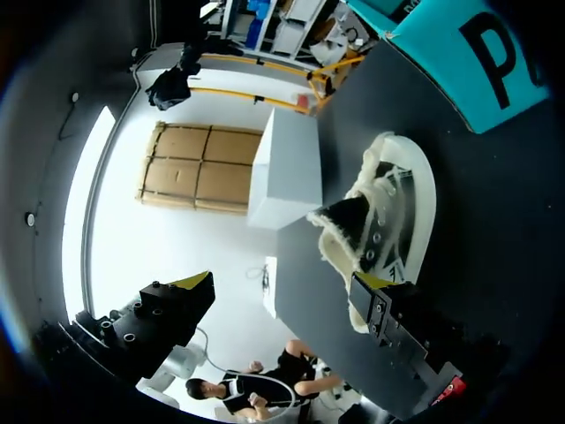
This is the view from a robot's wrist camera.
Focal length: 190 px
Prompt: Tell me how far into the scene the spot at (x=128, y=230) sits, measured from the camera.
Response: 124 centimetres

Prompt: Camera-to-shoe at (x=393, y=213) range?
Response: 17 centimetres

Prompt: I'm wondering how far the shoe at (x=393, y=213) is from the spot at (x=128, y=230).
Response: 186 centimetres

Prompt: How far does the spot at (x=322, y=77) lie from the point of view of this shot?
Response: 182 centimetres

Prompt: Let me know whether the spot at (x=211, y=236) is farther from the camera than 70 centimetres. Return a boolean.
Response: true

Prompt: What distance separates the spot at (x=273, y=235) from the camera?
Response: 163 centimetres

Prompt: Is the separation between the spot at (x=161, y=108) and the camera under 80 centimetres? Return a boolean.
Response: false

